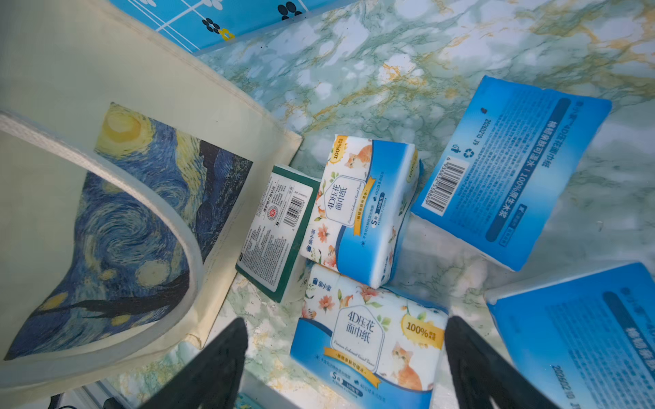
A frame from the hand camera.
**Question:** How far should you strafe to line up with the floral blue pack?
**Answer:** I need to move sideways to line up with the floral blue pack, and the move is 2.3 cm right.

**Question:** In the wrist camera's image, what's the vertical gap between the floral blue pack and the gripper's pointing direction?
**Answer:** For the arm to point straight at the floral blue pack, its up/down shift in the gripper's own frame is 10.1 cm down.

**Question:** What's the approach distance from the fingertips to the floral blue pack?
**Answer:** The floral blue pack lies ahead of the gripper tips, along the gripper axis, by 6.4 cm.

